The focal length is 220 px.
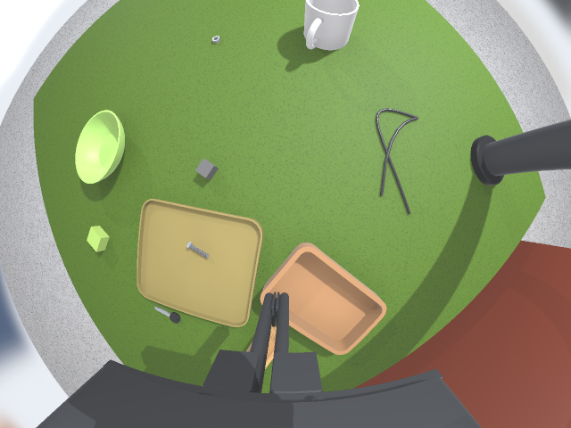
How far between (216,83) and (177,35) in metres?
0.172

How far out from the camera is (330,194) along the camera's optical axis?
0.296 meters

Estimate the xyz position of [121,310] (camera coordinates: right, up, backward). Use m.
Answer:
(-0.310, -0.183, -0.315)

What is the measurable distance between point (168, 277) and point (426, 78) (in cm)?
54.4

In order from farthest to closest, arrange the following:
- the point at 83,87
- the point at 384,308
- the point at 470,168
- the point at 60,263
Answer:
the point at 60,263 → the point at 83,87 → the point at 470,168 → the point at 384,308

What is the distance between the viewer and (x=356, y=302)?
0.969 feet

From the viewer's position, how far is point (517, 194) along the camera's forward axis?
0.280 metres

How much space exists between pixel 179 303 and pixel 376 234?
1.033 feet

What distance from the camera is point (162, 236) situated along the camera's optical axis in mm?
303

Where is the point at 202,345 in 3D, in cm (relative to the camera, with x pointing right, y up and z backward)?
(-13.9, -22.0, -31.0)

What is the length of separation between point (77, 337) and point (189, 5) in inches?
110.88

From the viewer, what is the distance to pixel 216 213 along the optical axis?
290 mm

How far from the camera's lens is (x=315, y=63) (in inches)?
11.44

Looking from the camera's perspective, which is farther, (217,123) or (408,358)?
(408,358)

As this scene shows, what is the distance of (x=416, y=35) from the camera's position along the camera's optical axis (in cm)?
28.0

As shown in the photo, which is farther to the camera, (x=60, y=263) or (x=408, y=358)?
(x=60, y=263)

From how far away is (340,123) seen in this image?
292 mm
